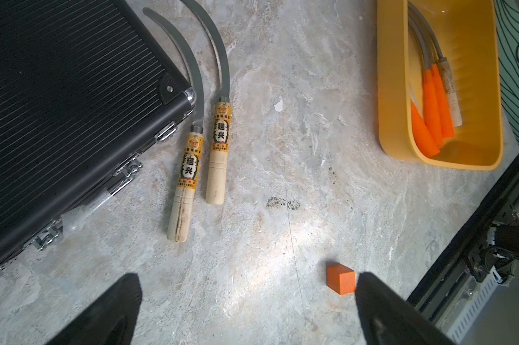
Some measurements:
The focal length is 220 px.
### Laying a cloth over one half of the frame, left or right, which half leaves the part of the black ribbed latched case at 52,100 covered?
left

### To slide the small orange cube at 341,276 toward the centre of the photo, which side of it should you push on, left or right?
right

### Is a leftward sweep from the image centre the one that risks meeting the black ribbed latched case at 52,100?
yes

